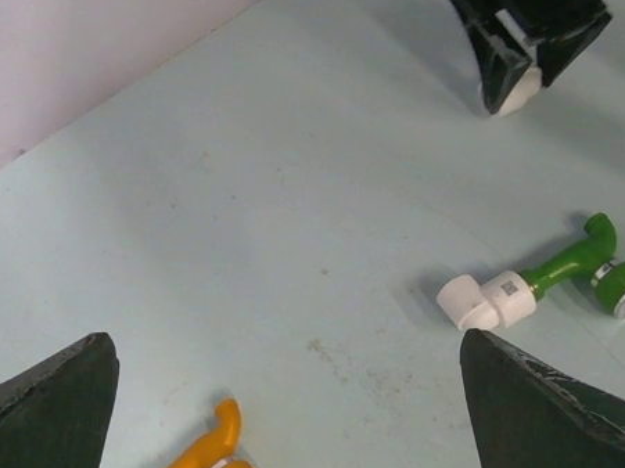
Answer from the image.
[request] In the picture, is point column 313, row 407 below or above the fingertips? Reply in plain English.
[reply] Point column 313, row 407 appears below the fingertips in the picture.
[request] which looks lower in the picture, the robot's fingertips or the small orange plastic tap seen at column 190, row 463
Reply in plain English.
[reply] The small orange plastic tap seen at column 190, row 463 is lower in the picture.
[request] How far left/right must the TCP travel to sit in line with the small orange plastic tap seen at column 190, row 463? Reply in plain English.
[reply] For the small orange plastic tap seen at column 190, row 463: 0.076 m left.
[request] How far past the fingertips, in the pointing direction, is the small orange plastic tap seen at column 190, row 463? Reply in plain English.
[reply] The small orange plastic tap seen at column 190, row 463 is 0.098 m ahead.
